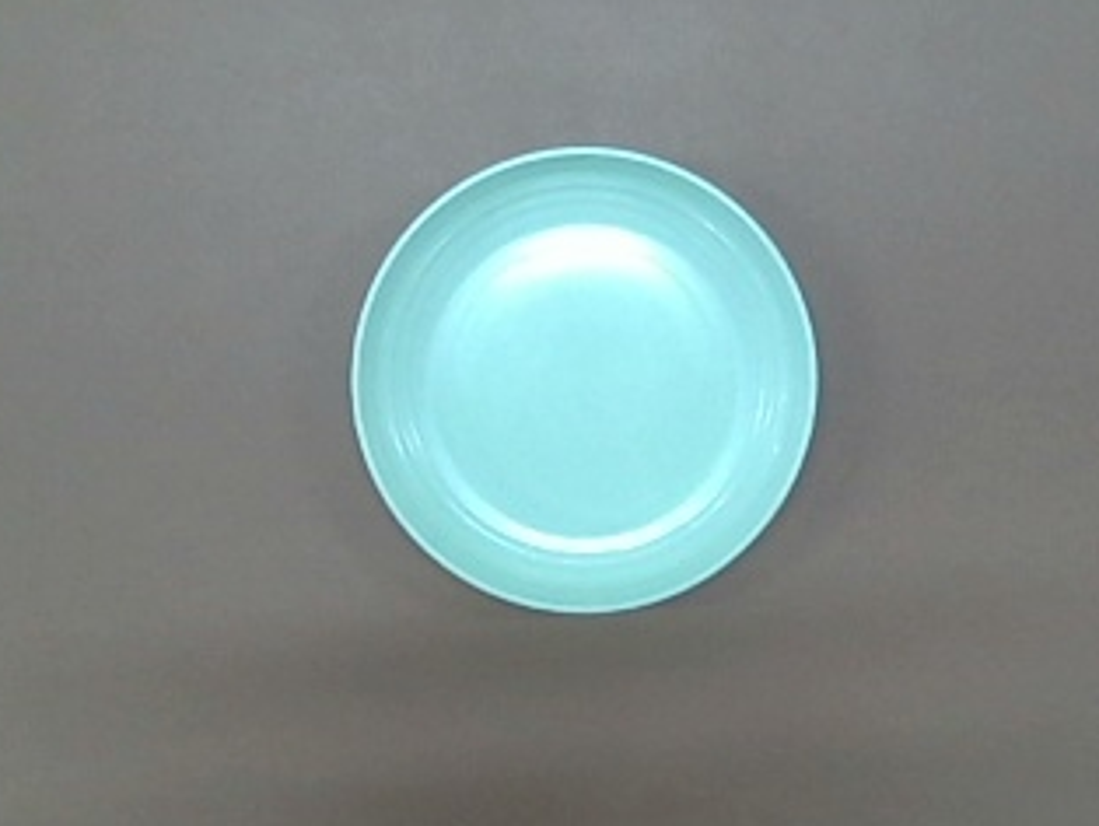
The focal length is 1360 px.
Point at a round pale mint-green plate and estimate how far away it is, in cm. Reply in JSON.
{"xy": [582, 348], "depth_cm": 59.5}
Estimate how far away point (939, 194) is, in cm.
59.0
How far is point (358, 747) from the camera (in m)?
0.62
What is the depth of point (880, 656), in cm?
61.7
